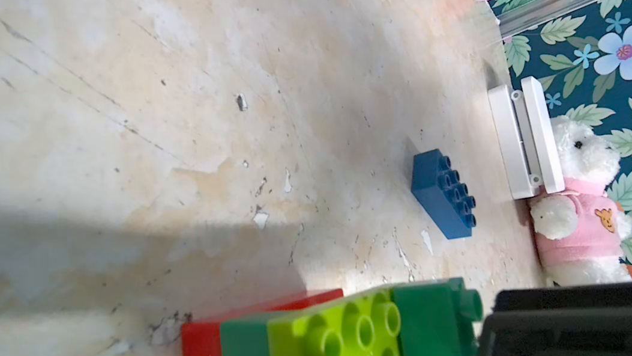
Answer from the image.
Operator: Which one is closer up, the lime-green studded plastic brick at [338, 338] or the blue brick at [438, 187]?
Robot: That's the lime-green studded plastic brick.
